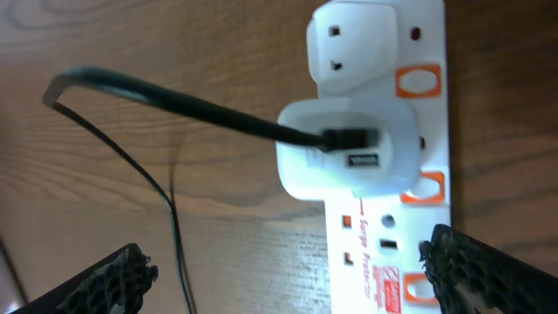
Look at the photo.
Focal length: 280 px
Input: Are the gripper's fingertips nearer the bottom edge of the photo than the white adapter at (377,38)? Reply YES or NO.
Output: YES
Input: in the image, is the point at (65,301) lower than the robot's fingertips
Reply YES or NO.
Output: YES
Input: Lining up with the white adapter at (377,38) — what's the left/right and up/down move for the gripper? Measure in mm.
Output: 51 millimetres to the right / 66 millimetres up
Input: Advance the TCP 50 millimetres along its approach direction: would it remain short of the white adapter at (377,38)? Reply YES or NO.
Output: YES
